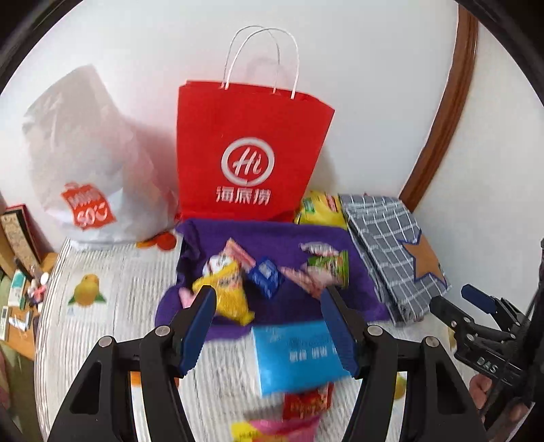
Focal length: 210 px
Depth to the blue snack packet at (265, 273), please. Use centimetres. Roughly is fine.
32 cm
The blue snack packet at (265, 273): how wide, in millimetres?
51 mm
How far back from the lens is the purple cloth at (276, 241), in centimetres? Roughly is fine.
41 cm
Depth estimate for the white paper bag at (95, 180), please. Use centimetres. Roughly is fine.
20 cm
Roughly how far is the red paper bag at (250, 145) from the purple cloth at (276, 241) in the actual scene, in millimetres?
194 mm
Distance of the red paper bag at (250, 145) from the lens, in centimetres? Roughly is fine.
29 cm
